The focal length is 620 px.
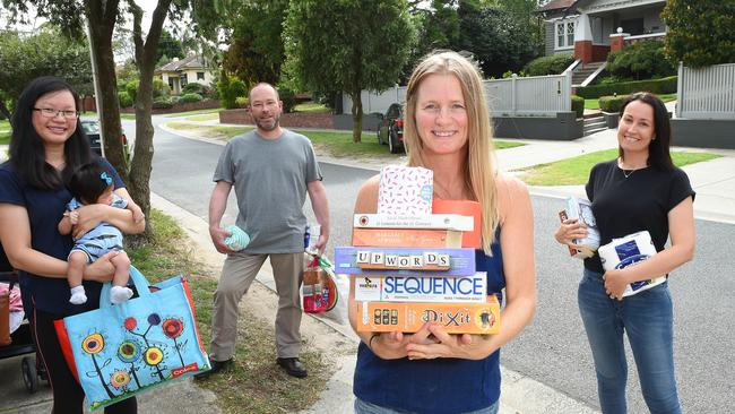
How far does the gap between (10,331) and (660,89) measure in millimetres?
27537

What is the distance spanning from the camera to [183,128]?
34562 mm

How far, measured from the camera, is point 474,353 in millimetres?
1735

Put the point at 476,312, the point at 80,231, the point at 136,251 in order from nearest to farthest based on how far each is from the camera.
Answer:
1. the point at 476,312
2. the point at 80,231
3. the point at 136,251

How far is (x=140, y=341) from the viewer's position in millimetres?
2754

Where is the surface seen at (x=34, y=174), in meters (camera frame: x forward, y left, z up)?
(2.78, 1.49, 0.14)

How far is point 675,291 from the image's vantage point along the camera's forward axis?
19.8 feet

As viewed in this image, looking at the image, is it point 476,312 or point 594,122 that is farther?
point 594,122

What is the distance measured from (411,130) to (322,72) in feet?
62.4

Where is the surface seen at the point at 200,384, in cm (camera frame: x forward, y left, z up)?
(412, 111, -117)

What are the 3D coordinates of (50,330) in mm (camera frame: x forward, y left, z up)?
(2852, 1455, -568)

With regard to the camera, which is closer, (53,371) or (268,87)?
(53,371)

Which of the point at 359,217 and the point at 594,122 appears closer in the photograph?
the point at 359,217

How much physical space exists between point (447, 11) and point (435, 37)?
6.77ft

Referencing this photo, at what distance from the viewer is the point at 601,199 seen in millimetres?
3193

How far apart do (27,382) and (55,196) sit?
179 cm

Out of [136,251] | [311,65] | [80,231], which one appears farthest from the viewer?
[311,65]

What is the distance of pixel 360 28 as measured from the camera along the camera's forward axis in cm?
1947

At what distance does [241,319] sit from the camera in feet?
17.9

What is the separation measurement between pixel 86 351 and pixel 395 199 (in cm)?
174

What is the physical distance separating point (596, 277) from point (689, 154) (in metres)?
13.1

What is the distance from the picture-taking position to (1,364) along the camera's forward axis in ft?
14.6

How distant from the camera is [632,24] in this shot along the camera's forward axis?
35.1 meters
